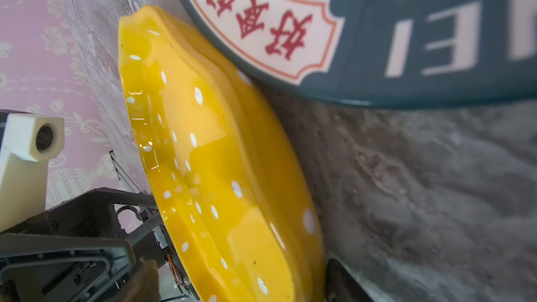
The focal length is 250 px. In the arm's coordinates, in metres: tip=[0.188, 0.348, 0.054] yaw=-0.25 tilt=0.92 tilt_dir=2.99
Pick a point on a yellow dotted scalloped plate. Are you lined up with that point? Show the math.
Yellow dotted scalloped plate: pixel (248, 281)
Spot straight below the gripper: (301, 221)
Error right in the image ≈ -0.016 m
Error up in the image ≈ -0.050 m
Image right, in the arm's axes = (cos(yaw), sin(yaw)) = (cos(-0.25), sin(-0.25)) = (0.969, -0.247)
Image up, in the arm's axes = (-sin(yaw), cos(yaw)) = (0.247, 0.969)
Move = error right × image right + error up × image up = -0.016 × (0.969, -0.247) + (-0.050) × (0.247, 0.969) = (-0.028, -0.044) m
Goal = tip + move = (0.188, 0.348) + (-0.028, -0.044) = (0.160, 0.304) m
Distance to move = √((-0.028)² + (-0.044)²) = 0.052 m
Lined up (within 0.02 m)? 0.052 ≥ 0.02, so no
